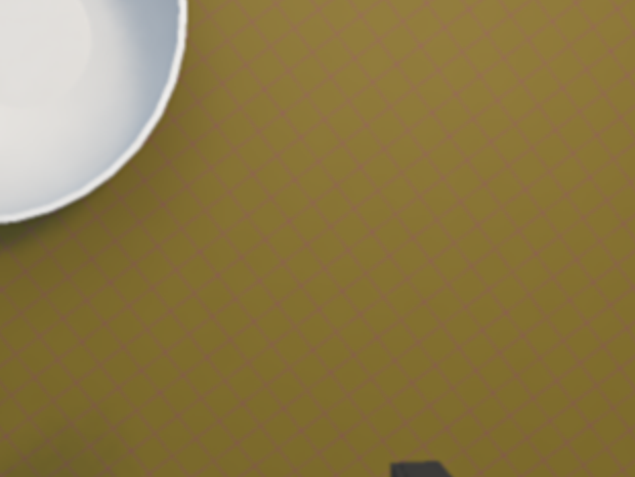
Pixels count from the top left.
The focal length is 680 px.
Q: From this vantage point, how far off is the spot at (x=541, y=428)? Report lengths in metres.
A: 0.425 m
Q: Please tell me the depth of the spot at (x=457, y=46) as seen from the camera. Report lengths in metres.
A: 0.388 m
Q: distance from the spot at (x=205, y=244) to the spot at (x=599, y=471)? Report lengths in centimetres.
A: 26.8 cm
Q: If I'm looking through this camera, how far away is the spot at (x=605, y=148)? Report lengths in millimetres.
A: 408 mm
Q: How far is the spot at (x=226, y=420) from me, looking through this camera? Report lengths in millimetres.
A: 398 mm
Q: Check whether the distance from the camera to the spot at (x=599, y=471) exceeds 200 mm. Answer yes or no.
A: yes
